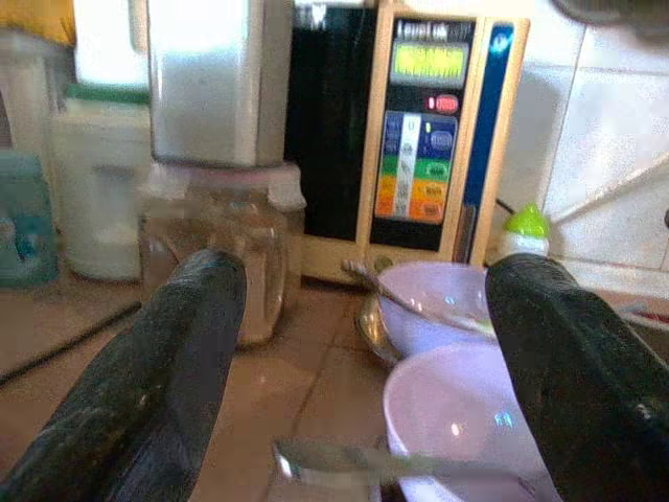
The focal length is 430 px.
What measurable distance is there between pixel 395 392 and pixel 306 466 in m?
0.09

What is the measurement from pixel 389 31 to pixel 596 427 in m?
0.39

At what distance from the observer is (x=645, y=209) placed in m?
0.54

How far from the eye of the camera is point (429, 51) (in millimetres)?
380

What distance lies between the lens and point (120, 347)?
65 millimetres

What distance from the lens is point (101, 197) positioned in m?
0.41

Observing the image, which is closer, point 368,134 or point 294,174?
point 294,174

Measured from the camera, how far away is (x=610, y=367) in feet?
0.20

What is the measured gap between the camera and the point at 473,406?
0.780 feet

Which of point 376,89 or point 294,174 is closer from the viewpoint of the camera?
point 294,174

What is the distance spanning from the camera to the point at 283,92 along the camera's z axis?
1.116ft

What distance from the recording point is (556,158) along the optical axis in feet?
1.78

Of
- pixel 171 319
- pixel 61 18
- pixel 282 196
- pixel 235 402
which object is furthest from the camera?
pixel 61 18

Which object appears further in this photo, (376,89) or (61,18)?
(61,18)

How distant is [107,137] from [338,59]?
23.1 centimetres

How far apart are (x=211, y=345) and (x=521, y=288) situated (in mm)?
65

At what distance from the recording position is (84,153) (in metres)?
0.40

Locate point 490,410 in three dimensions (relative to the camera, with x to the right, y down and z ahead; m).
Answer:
(0.088, 0.092, 0.239)

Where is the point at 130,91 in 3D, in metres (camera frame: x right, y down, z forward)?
(-0.201, -0.153, 0.407)

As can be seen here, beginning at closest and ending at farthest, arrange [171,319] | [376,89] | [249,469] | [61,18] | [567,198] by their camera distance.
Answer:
[171,319]
[249,469]
[376,89]
[61,18]
[567,198]

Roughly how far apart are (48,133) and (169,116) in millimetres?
214

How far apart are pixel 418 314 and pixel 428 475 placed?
14.1 centimetres

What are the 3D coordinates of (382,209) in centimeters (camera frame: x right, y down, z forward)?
(4.5, -3.9, 42.3)
